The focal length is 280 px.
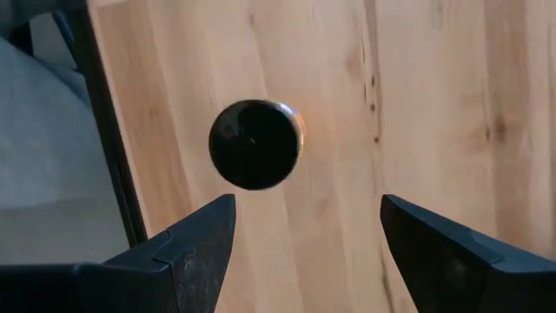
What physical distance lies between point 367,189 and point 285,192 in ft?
0.244

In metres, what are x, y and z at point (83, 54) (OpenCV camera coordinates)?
(-0.181, -0.093, 0.253)

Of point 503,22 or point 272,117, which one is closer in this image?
point 272,117

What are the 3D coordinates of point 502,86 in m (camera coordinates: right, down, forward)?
(0.178, -0.057, 0.225)

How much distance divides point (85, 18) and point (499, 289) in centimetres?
32.7

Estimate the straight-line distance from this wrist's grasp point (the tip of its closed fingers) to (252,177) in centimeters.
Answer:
4.1

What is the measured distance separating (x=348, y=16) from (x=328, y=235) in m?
0.190

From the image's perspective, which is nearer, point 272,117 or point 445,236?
point 445,236

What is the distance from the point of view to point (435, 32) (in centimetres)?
22.3

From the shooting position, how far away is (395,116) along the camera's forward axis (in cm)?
23.8

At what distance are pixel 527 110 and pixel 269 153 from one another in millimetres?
227

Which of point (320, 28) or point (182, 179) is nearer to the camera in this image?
point (320, 28)

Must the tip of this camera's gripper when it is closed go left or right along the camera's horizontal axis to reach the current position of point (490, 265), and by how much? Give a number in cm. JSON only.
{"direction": "right", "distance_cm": 3.2}

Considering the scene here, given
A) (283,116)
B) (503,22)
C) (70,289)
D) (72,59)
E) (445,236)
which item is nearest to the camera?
(70,289)

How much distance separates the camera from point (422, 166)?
24.3cm

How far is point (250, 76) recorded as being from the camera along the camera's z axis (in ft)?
0.801

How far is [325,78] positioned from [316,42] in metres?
0.031

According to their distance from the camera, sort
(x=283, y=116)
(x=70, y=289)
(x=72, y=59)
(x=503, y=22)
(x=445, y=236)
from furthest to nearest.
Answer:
1. (x=72, y=59)
2. (x=503, y=22)
3. (x=283, y=116)
4. (x=445, y=236)
5. (x=70, y=289)

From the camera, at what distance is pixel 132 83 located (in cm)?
25.6

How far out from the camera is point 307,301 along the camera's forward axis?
27.9 centimetres

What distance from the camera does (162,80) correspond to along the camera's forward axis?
253 millimetres

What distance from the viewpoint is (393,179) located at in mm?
248

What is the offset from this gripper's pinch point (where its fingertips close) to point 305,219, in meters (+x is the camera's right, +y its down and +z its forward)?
(0.011, 0.040, 0.154)

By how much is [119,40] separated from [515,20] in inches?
12.91

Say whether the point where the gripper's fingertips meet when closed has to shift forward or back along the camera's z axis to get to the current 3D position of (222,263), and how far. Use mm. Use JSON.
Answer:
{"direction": "back", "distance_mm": 18}

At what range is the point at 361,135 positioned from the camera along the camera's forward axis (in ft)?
0.798

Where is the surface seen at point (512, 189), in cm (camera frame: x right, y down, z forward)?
(19.7, 2.8, 23.9)
